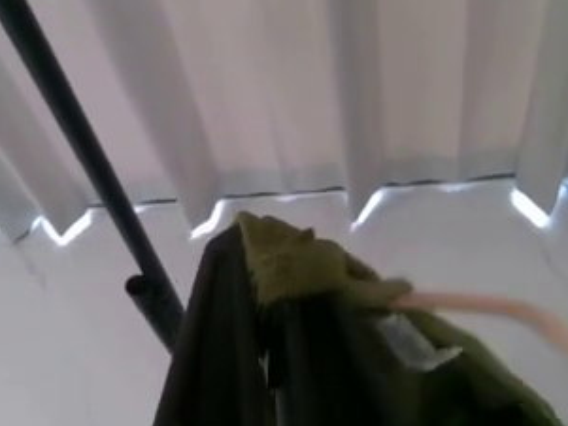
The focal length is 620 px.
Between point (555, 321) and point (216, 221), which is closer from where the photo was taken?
point (555, 321)

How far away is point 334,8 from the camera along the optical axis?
3.775 ft

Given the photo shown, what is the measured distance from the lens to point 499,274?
1.411 meters

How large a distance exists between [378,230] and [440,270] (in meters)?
0.181

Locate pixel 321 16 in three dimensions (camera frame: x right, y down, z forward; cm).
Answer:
(6.6, -35.8, 116.5)

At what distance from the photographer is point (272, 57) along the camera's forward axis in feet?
4.279

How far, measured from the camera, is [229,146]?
1525 millimetres

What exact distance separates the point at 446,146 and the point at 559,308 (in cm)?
43.2

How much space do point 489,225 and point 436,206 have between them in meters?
0.129

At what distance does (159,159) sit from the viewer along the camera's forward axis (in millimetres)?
1420

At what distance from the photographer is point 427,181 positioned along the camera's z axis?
1587mm

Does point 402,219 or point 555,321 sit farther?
point 402,219

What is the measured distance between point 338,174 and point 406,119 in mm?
224

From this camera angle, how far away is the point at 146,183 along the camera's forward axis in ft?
5.325

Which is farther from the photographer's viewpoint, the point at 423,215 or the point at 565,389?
the point at 423,215

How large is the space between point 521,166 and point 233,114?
26.44 inches

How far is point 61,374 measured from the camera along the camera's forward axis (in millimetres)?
1397

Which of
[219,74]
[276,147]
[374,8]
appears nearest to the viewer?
[374,8]

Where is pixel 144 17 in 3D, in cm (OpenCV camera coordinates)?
(-27.8, -38.7, 122.0)

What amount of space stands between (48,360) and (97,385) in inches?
6.33

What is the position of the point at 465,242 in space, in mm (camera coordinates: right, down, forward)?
(416, 71, 1480)

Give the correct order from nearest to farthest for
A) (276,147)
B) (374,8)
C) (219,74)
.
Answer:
(374,8)
(219,74)
(276,147)

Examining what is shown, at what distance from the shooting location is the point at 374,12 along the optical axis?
1.217 meters
